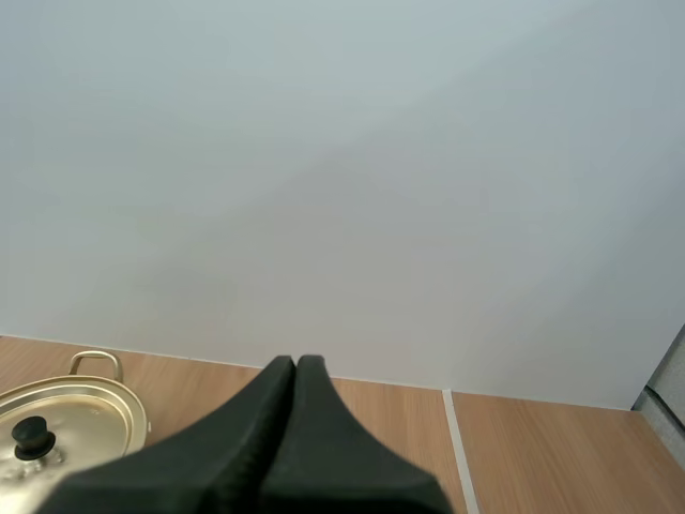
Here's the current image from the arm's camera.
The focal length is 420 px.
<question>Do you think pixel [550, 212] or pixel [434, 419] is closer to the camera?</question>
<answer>Pixel [550, 212]</answer>
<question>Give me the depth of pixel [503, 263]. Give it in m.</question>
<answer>About 0.465 meters</answer>
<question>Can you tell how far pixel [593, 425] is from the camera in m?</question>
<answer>About 0.533 meters</answer>
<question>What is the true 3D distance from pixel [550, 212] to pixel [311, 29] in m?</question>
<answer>About 0.296 meters</answer>
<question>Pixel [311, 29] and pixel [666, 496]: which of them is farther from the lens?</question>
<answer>Pixel [666, 496]</answer>
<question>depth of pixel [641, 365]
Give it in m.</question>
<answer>About 0.527 meters</answer>
